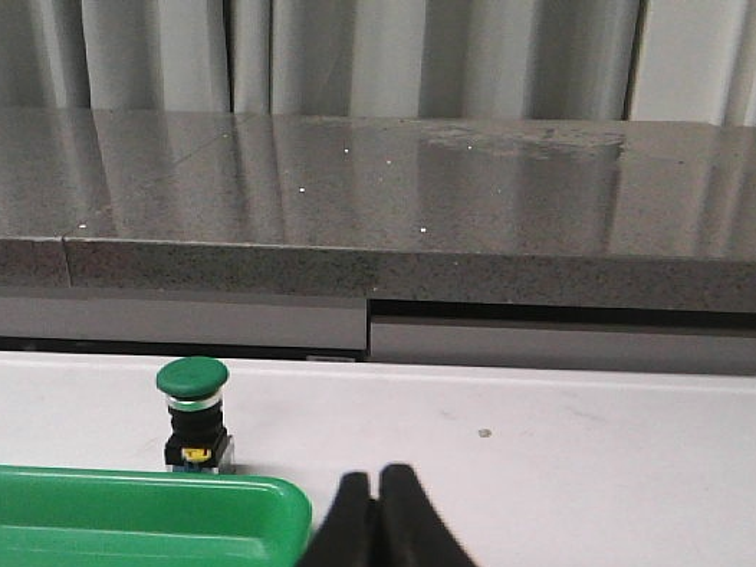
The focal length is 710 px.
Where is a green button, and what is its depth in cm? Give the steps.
Location: (189, 377)
Edge pixels: (157, 377), (227, 377)
Size in pixels = 227 - 157 = 70 px
Physical size ~ 3.7 cm
Distance from the camera = focal length * physical size / size in pixels = 710 * 3.7 / 70 = 37.5 cm
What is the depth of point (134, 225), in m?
0.553
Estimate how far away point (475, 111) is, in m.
0.990
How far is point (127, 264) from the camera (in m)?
0.525
